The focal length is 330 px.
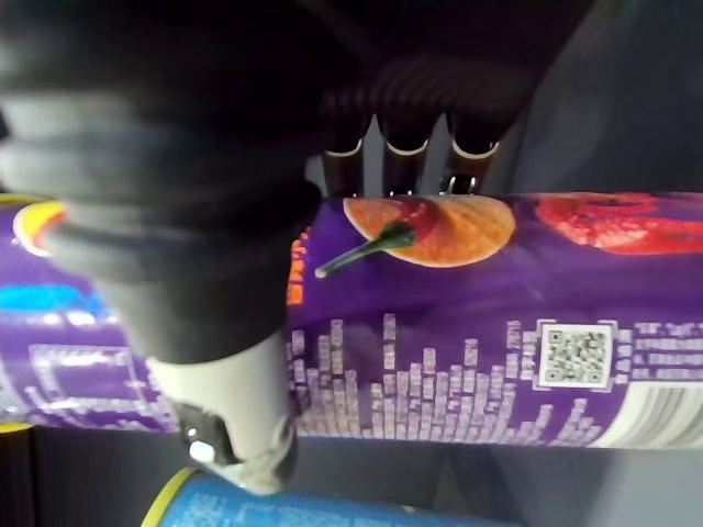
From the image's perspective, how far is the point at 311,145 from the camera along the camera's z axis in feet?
0.173

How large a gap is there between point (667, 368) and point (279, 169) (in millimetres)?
99

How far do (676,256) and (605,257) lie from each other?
1.7 cm

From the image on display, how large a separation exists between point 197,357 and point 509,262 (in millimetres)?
73

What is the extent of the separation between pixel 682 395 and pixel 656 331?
1.9cm

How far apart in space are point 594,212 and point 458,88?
0.055m

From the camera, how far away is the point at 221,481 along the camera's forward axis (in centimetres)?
15.4

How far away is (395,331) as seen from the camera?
81 millimetres

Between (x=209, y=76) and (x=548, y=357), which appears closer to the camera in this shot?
(x=209, y=76)

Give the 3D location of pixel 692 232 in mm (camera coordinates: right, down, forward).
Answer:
(89, -11, 83)

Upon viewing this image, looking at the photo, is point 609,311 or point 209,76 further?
point 609,311

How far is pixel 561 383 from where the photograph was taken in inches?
3.18

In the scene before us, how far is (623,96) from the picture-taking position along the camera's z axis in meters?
0.172

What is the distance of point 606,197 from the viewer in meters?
0.094

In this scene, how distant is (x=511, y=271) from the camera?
0.267ft

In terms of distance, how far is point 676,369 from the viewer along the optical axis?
78 mm

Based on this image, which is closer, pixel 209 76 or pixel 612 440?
pixel 209 76

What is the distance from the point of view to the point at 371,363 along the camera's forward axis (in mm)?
83

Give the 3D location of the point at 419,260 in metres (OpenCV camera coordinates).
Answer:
(0.019, -0.004, 0.083)

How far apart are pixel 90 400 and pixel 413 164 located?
125 millimetres

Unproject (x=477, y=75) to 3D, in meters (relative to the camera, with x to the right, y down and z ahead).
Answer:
(0.025, -0.037, 0.061)
